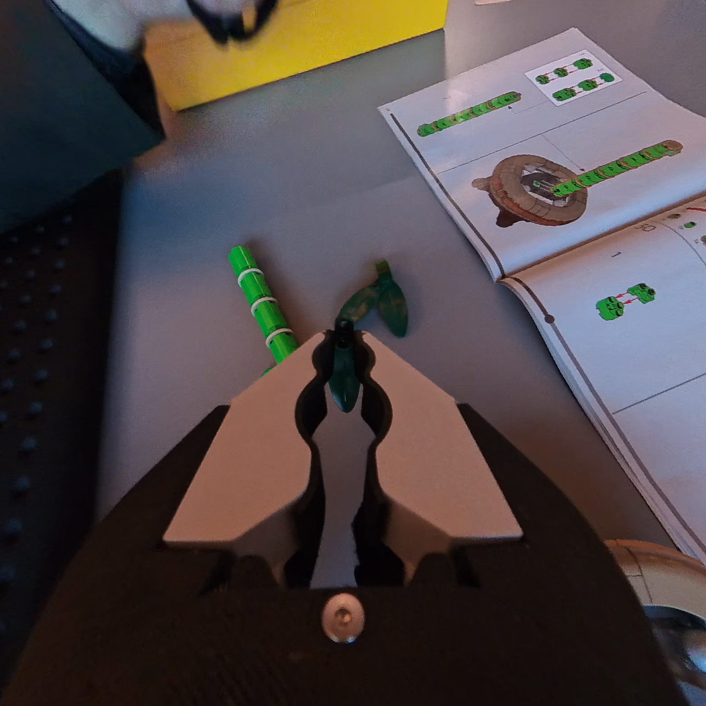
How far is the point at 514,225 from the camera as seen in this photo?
0.770ft

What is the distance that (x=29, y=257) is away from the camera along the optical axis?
0.27m

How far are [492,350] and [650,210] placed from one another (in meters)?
0.14

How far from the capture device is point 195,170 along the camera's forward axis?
0.31 meters

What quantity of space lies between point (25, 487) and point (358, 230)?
0.814 ft

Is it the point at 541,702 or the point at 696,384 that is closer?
the point at 541,702

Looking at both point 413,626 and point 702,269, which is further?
point 702,269

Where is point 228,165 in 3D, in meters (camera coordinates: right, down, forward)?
(-0.105, -0.157, 0.309)

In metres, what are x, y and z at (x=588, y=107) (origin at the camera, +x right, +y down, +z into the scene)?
(0.172, -0.178, 0.273)

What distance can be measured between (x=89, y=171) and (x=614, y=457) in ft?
1.20

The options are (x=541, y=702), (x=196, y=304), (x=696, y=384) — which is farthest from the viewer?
(x=196, y=304)

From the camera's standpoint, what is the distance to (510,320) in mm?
212

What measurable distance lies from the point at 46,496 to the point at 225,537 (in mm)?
189

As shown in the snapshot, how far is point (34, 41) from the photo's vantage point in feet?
0.66

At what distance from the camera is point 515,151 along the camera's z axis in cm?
26.6

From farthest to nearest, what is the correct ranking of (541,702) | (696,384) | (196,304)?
1. (196,304)
2. (696,384)
3. (541,702)

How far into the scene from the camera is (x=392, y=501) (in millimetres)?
69

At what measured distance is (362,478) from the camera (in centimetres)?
18.6

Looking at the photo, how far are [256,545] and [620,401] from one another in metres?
0.19

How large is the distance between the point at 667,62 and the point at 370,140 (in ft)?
0.74

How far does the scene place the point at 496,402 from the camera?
19.3cm

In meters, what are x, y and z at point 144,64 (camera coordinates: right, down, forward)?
(-0.134, -0.184, 0.238)
